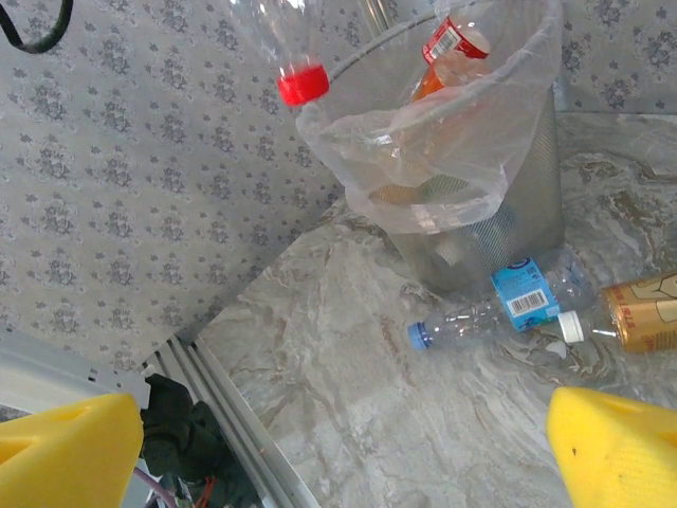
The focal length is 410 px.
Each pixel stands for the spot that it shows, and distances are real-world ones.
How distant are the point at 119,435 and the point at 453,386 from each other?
0.43 m

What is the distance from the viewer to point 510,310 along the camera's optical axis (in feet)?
1.41

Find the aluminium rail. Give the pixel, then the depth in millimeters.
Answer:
(227,414), 601 millimeters

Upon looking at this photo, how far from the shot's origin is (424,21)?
0.51m

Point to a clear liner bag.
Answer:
(423, 159)

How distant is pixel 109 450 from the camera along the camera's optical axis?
0.08 metres

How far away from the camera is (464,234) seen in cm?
44.1

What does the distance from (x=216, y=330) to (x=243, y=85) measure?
0.45 metres

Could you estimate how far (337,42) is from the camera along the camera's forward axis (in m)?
0.81

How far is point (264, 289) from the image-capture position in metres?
0.76

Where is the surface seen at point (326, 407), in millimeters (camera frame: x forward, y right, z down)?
(525, -17, 195)

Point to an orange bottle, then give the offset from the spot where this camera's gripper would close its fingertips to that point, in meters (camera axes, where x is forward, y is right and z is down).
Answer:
(645, 312), offset (0.268, 0.269, 0.016)

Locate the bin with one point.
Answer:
(497, 212)

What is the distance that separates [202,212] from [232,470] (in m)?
0.45

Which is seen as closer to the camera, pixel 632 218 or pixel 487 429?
pixel 487 429

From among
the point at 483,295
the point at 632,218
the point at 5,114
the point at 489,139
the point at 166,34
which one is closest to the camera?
the point at 489,139

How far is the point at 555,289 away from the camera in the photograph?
0.42 m

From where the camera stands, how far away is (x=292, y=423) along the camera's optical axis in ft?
1.75

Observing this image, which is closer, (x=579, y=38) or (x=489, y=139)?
(x=489, y=139)

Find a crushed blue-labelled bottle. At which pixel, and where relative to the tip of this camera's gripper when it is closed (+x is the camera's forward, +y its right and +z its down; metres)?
(525, 296), offset (0.330, 0.190, 0.008)

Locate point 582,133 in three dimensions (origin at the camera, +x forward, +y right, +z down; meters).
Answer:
(0.646, 0.383, -0.191)

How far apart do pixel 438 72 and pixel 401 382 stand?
0.34 m
